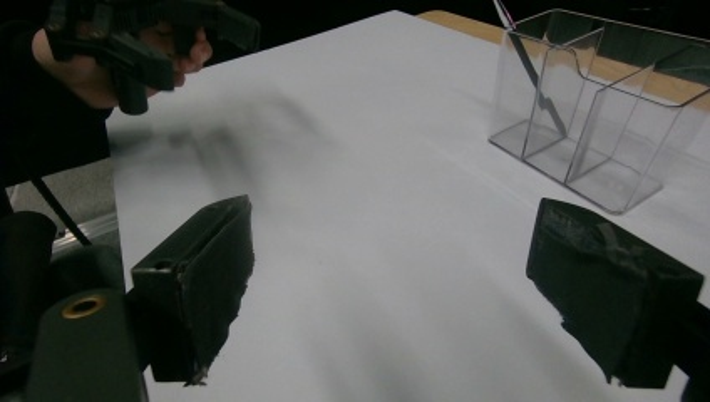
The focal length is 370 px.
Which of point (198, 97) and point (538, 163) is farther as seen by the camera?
point (198, 97)

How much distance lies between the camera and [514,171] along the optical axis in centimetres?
30.3

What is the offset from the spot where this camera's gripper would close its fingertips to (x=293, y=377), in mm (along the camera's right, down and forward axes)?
(-42, 91, 88)

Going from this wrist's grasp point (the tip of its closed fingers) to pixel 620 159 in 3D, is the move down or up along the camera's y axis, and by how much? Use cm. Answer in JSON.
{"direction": "up", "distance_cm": 3.3}

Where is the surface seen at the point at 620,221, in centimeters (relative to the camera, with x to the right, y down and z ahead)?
(18.6, 1.5, 25.2)

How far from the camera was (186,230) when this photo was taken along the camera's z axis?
0.076m

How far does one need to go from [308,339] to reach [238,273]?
14.5cm

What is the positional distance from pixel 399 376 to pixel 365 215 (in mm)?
124

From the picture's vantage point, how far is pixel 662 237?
0.239 metres

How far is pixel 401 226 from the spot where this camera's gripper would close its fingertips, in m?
0.163

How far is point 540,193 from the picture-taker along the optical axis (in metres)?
0.282

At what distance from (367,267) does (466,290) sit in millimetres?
66

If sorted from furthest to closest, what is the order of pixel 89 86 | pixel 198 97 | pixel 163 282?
pixel 198 97, pixel 89 86, pixel 163 282

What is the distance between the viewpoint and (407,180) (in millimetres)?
311

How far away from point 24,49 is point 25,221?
15.7 centimetres

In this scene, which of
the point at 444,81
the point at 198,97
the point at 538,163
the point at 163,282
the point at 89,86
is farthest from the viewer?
the point at 198,97

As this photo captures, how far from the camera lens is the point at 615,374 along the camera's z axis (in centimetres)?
6.9

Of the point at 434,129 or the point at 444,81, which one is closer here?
the point at 434,129

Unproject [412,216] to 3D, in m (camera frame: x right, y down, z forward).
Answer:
(0.045, 0.012, 0.279)

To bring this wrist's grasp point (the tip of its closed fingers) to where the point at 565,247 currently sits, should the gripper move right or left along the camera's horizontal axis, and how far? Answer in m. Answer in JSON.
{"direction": "right", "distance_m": 0.038}

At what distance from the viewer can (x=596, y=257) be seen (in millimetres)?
71

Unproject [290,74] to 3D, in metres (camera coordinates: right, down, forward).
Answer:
(-0.088, -0.174, 0.501)

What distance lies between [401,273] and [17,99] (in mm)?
382

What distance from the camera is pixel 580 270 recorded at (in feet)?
0.249

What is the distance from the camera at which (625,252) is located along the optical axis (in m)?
0.067

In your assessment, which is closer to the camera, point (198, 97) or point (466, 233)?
point (466, 233)

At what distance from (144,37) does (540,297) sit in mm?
387
